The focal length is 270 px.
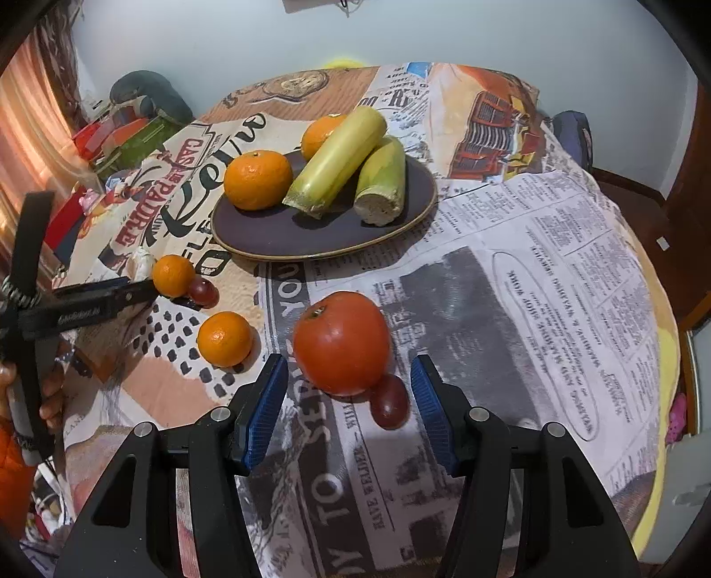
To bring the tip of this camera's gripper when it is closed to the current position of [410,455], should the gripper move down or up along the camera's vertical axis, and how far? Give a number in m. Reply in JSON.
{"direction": "down", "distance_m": 0.041}

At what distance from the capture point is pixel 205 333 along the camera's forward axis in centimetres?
14.1

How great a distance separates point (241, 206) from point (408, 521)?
9.96 inches

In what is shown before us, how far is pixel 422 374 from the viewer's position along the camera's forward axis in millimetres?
100

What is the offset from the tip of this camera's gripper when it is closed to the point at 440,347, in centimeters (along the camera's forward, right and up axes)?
(1.5, 5.0, 0.7)

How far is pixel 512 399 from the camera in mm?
118

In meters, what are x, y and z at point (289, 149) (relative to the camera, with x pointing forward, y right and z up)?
(0.320, -0.076, 0.191)

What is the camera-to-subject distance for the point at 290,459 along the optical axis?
4.74 inches

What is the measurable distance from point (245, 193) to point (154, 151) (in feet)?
1.048

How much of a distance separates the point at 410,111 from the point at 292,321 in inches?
12.55

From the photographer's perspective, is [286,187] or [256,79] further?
[256,79]

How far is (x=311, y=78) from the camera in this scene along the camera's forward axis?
0.426 m

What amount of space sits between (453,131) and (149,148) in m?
1.518

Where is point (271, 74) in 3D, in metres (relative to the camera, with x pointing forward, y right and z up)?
(0.964, -0.360, 1.054)

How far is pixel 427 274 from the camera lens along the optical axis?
0.170 m

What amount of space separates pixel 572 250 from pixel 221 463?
237 millimetres

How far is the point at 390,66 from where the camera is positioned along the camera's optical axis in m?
0.410

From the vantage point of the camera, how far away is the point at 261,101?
39.5cm

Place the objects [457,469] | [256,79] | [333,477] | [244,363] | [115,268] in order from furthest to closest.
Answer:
1. [256,79]
2. [115,268]
3. [244,363]
4. [333,477]
5. [457,469]

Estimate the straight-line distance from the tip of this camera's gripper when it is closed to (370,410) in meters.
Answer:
0.024

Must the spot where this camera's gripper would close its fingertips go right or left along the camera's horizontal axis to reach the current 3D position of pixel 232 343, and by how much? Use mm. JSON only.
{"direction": "left", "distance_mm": 64}

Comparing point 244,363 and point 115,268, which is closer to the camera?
point 244,363

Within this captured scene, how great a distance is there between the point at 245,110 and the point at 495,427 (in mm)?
551

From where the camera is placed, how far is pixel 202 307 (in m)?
0.186

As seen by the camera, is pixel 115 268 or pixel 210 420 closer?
pixel 210 420

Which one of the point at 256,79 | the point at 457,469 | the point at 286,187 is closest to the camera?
the point at 457,469

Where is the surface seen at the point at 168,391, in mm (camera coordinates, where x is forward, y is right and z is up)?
(146, -118, -64)
